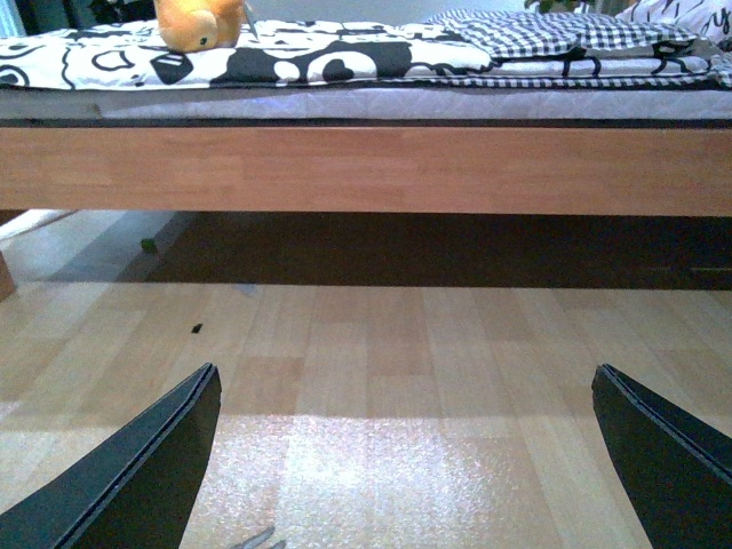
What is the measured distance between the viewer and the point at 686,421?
81mm

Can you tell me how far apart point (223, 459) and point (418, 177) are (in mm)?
579

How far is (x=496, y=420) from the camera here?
0.773 m

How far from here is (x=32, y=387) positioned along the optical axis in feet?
2.734

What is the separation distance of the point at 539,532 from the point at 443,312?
1.672ft

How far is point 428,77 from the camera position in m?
0.817

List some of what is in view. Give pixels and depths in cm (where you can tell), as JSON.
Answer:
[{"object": "floor", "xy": [378, 344], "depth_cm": 94.3}, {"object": "toy", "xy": [199, 21]}]

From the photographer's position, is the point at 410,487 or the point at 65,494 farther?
the point at 410,487

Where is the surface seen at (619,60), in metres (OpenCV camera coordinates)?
(0.475, -0.412, 0.845)

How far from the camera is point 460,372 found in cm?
87.5

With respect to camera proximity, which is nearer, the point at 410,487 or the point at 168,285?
the point at 410,487

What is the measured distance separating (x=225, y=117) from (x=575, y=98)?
642 mm

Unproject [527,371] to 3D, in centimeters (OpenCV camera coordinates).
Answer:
(31.2, 17.7, 87.7)

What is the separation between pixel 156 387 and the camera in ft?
2.754

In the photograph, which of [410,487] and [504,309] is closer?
[410,487]

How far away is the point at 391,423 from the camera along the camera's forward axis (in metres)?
0.769

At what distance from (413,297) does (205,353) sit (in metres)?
0.478

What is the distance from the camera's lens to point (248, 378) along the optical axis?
2.826 ft
